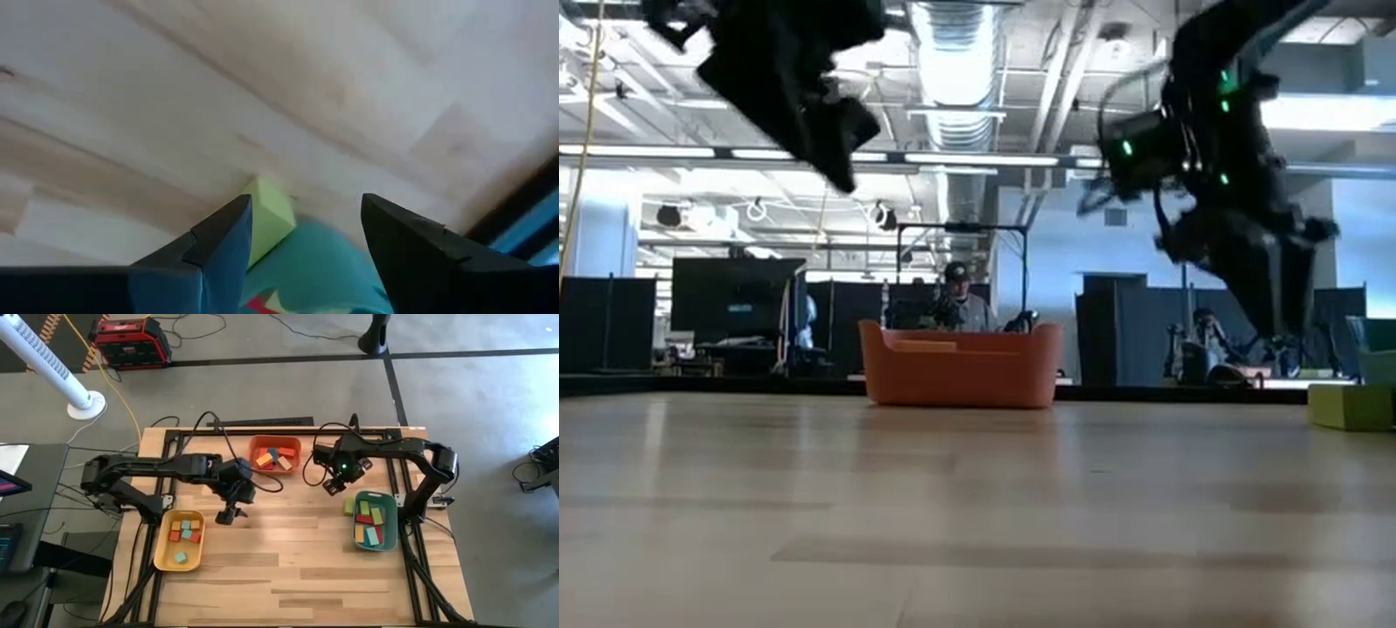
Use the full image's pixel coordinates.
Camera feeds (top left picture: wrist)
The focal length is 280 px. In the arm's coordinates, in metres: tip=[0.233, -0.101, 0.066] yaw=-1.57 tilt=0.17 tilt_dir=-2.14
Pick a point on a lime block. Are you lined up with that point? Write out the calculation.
Lime block: at (266, 213)
Going straight down, the gripper lands at: (283, 136)
Offset right in the picture ≈ -0.014 m
Offset up in the picture ≈ -0.036 m
Picture right, in the arm's axes = (cos(yaw), sin(yaw)) = (cos(-1.57), sin(-1.57)) = (0.001, -1.000)
Picture up, in the arm's axes = (-sin(yaw), cos(yaw)) = (1.000, 0.001)
Move = offset right * picture right + offset up * picture up = -0.014 * (0.001, -1.000) + (-0.036) * (1.000, 0.001) = (-0.036, 0.014) m
New position = tip + move = (0.233, -0.101) + (-0.036, 0.014) = (0.197, -0.087) m
Length of the move = sqrt((-0.036)^2 + 0.014^2) = 0.039 m
Lined up (within 0.02 m)? 0.039 >= 0.02, so no
